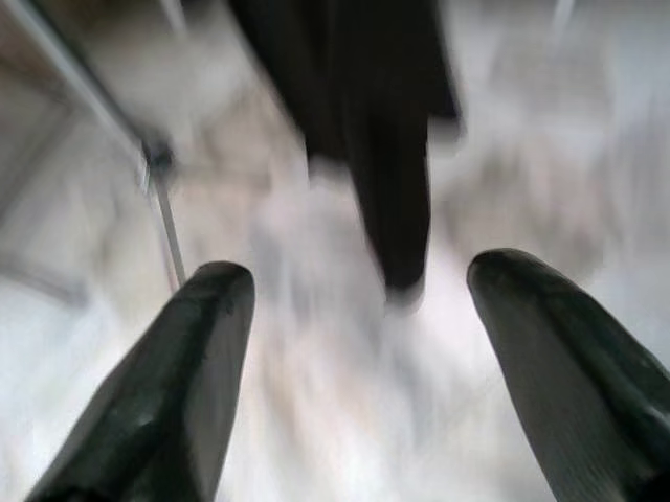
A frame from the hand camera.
range to the spot at (20, 355) = 0.802 meters
closer: the spot at (612, 327) or the spot at (500, 236) = The spot at (612, 327)
real distance the spot at (612, 327) to the spot at (382, 384) = 0.663 meters
depth of the spot at (404, 381) = 0.694 meters
depth of the spot at (83, 344) = 0.791 meters
which nearer the spot at (523, 414) or the spot at (382, 384) = The spot at (523, 414)
